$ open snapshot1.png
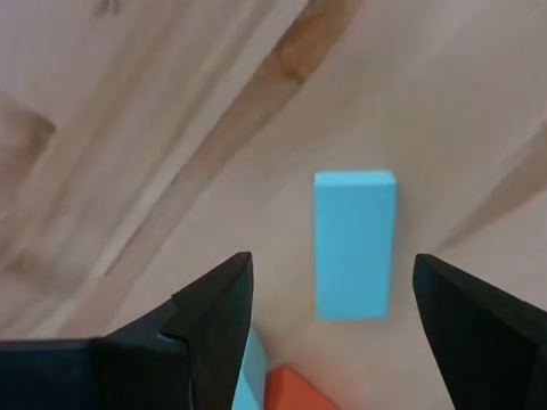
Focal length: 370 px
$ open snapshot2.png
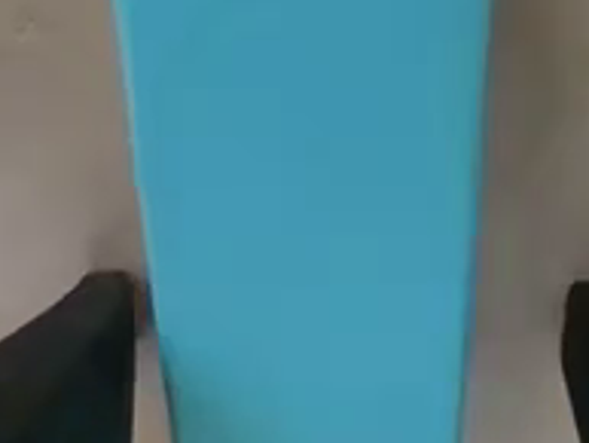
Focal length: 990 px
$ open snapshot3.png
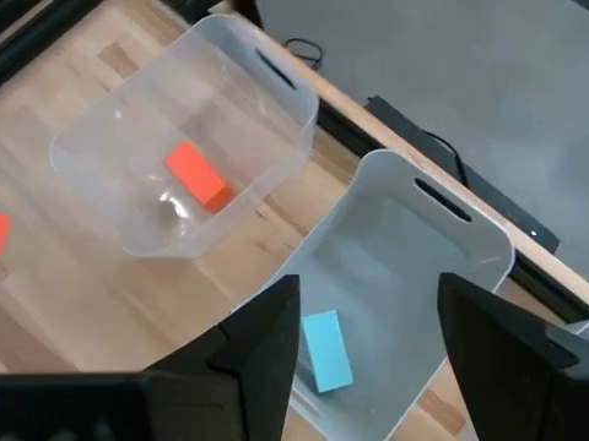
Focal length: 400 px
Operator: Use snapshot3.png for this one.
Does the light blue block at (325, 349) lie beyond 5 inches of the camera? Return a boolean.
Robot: True
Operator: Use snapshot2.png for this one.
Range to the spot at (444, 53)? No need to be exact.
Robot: I'd estimate 3 inches.
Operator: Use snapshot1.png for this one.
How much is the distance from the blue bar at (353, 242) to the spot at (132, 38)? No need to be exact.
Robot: The distance is about 4 inches.
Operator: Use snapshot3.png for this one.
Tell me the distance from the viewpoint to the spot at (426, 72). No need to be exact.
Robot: The camera is 55 inches from the spot at (426, 72).
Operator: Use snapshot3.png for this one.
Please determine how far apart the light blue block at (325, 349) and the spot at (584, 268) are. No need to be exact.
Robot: I'd say 47 inches.
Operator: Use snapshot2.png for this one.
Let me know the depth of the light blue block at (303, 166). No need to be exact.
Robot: It's about 3 inches away.
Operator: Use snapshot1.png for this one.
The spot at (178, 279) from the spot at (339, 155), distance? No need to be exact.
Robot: My estimate is 4 inches.
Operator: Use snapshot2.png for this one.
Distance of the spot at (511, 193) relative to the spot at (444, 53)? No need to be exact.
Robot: 1 inch or so.
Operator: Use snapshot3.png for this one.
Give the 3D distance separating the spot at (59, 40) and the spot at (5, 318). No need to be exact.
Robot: Estimated: 12 inches.
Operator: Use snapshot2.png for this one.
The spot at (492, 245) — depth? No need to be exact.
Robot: 4 inches or so.
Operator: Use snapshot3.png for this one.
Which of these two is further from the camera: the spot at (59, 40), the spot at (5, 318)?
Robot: The spot at (59, 40), by depth.
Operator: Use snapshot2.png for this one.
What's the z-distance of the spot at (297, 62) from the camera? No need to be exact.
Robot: Around 3 inches.
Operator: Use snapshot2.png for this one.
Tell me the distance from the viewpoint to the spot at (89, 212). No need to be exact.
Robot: Around 4 inches.
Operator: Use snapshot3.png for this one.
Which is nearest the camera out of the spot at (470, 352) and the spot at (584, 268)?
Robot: The spot at (470, 352), I think.
